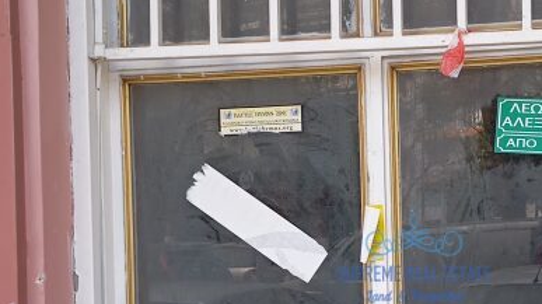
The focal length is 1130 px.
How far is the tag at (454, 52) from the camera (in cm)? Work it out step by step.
Edges: (462, 30), (446, 78)
Physical size ≈ 13.4 cm
Size in pixels = √((462 - 446)² + (78 - 30)²) = 51 px
Depth = focal length · physical size / size in pixels = 1130 · 13.4 / 51 = 296.9 cm
